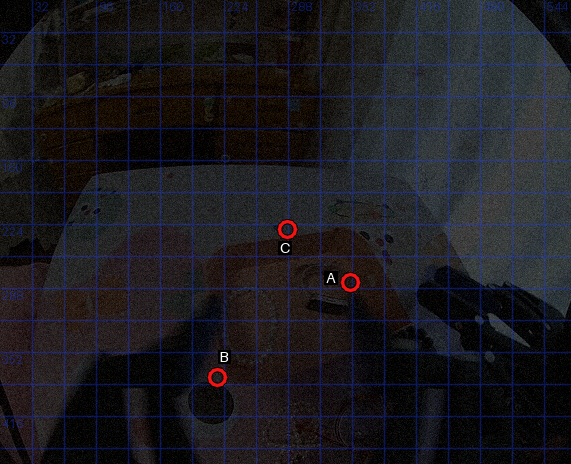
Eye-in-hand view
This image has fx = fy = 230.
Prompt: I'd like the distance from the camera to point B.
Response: approximately 17.1 centimetres

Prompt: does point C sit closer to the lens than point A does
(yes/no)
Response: no

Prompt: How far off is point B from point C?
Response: approximately 20.1 centimetres

